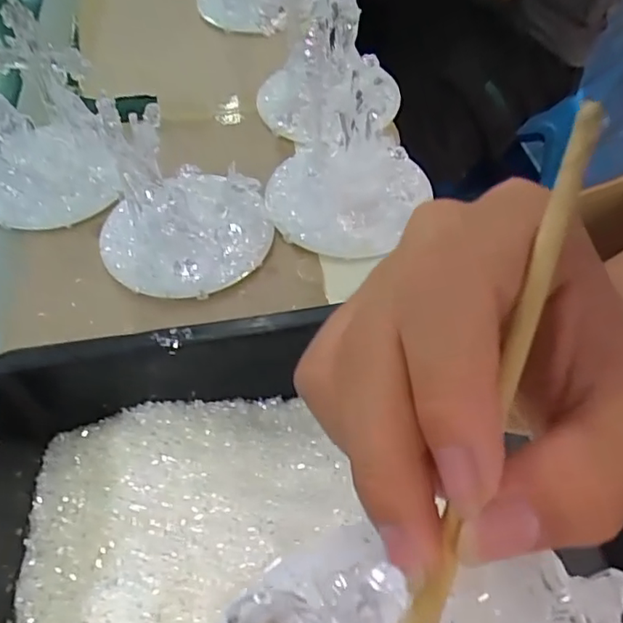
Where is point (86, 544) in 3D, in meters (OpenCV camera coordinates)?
(-0.106, 0.110, 0.269)

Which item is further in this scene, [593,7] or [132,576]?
[593,7]

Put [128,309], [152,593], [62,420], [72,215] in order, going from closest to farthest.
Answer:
[152,593], [62,420], [128,309], [72,215]

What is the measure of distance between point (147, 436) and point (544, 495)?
0.230 metres

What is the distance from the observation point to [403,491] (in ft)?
0.390

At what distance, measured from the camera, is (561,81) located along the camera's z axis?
911 millimetres

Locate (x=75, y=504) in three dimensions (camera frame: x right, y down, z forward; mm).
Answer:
(-117, 96, 284)

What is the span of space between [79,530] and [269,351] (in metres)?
0.126

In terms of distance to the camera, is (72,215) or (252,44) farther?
(252,44)

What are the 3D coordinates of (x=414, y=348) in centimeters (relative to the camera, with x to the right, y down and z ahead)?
(2.1, 0.8, 12.1)

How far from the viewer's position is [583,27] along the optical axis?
85.5cm

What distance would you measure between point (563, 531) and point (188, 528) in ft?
0.668

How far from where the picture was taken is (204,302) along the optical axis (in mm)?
414

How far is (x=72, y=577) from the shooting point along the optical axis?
0.258 m

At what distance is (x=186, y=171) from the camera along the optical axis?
466 millimetres

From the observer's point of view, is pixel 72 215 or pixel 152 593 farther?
pixel 72 215

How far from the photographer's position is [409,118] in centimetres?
80.5

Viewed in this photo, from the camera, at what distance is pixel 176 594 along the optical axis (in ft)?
0.828

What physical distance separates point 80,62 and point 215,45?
267mm

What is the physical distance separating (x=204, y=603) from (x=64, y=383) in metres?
0.127

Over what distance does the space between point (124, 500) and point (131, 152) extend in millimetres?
242

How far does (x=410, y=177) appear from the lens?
0.454m

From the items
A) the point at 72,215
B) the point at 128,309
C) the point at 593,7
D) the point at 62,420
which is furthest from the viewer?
the point at 593,7
